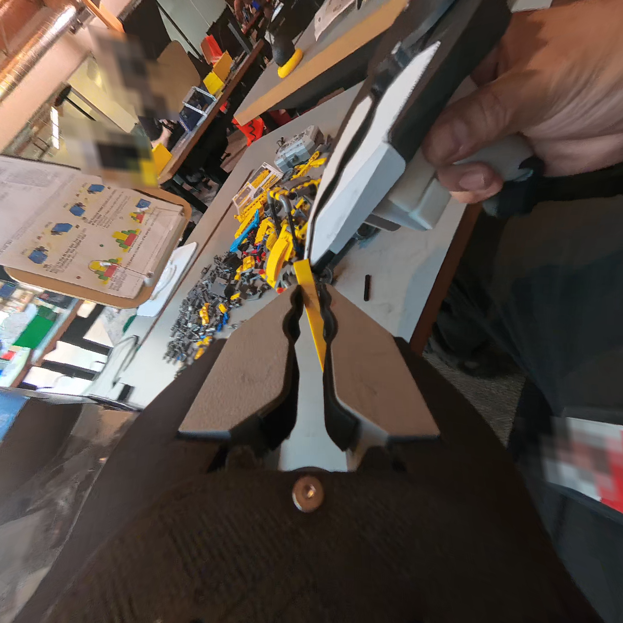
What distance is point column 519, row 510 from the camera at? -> 51 mm
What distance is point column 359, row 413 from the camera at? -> 68 mm
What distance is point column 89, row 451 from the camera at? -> 325 mm
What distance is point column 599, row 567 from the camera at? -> 172 mm
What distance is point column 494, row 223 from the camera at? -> 330 mm
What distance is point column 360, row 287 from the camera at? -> 283 mm
